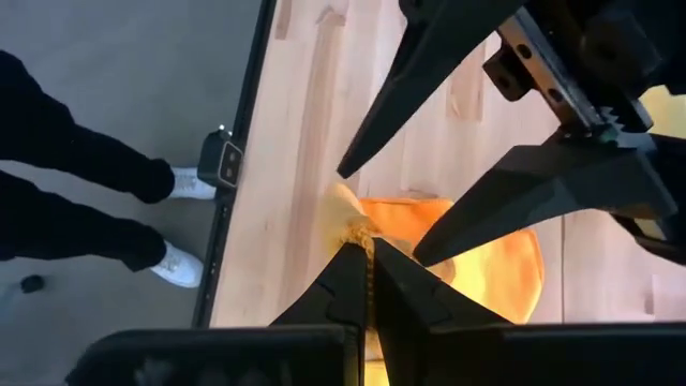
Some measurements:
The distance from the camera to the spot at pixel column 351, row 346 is 3.4 centimetres.
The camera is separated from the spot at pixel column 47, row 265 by 124.2 centimetres.
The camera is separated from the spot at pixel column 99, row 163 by 91.9 centimetres.
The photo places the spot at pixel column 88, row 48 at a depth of 145.2 centimetres.
